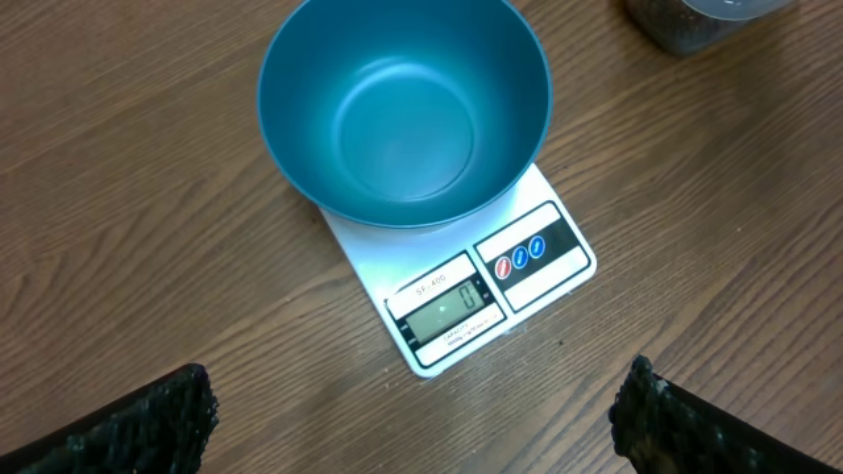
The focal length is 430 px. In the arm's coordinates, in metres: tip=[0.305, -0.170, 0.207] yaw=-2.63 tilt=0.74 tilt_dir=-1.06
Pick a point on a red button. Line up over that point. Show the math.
Red button: pixel (505, 263)
Going straight down, the gripper lands at: (421, 369)
Error right in the image ≈ 0.058 m
Error up in the image ≈ 0.072 m
Image right, in the arm's axes = (cos(yaw), sin(yaw)) = (cos(-2.63), sin(-2.63)) = (-0.872, -0.490)
Image up, in the arm's axes = (-sin(yaw), cos(yaw)) = (0.490, -0.872)
Move = error right · image right + error up · image up = 0.058 · (-0.872, -0.490) + 0.072 · (0.490, -0.872) = (-0.015, -0.091) m
New position = tip + move = (0.305, -0.170) + (-0.015, -0.091) = (0.290, -0.261) m
Length of the move = √((-0.015)² + (-0.091)²) = 0.092 m
Lined up already (within 0.02 m)? 0.092 ≥ 0.02, so no
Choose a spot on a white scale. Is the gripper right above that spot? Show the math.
White scale: pixel (461, 277)
Going straight down, the gripper lands at: (421, 369)
Error right in the image ≈ 0.027 m
Error up in the image ≈ 0.063 m
Image right, in the arm's axes = (cos(yaw), sin(yaw)) = (cos(-2.63), sin(-2.63)) = (-0.872, -0.490)
Image up, in the arm's axes = (-sin(yaw), cos(yaw)) = (0.490, -0.872)
Move = error right · image right + error up · image up = 0.027 · (-0.872, -0.490) + 0.063 · (0.490, -0.872) = (0.007, -0.068) m
New position = tip + move = (0.305, -0.170) + (0.007, -0.068) = (0.312, -0.238) m
Length of the move = √(0.007² + (-0.068)²) = 0.068 m
Lined up (within 0.02 m)? 0.068 ≥ 0.02, so no
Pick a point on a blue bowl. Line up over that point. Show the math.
Blue bowl: pixel (405, 84)
Going straight down, the gripper lands at: (421, 369)
Error right in the image ≈ -0.014 m
Error up in the image ≈ 0.200 m
Image right, in the arm's axes = (cos(yaw), sin(yaw)) = (cos(-2.63), sin(-2.63)) = (-0.872, -0.490)
Image up, in the arm's axes = (-sin(yaw), cos(yaw)) = (0.490, -0.872)
Move = error right · image right + error up · image up = -0.014 · (-0.872, -0.490) + 0.200 · (0.490, -0.872) = (0.110, -0.168) m
New position = tip + move = (0.305, -0.170) + (0.110, -0.168) = (0.415, -0.338) m
Length of the move = √(0.110² + (-0.168)²) = 0.201 m
Lined up already (within 0.02 m)? 0.201 ≥ 0.02, so no
